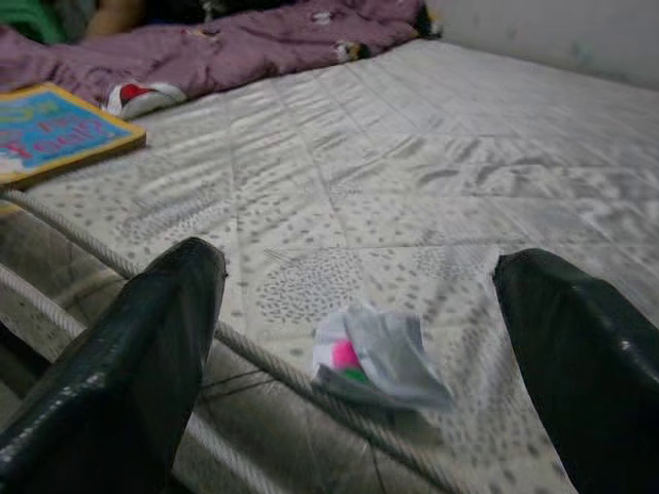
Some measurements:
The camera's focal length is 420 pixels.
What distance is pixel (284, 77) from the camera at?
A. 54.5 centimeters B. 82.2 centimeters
B
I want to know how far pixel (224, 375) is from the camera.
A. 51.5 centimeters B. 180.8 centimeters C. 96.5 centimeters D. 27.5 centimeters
D
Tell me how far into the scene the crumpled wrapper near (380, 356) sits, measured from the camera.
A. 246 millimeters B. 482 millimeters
A
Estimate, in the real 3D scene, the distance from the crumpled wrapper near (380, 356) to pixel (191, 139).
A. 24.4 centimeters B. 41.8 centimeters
B
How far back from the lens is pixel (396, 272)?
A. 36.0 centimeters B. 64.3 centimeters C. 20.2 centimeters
A
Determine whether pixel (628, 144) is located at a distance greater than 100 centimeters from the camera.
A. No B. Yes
A
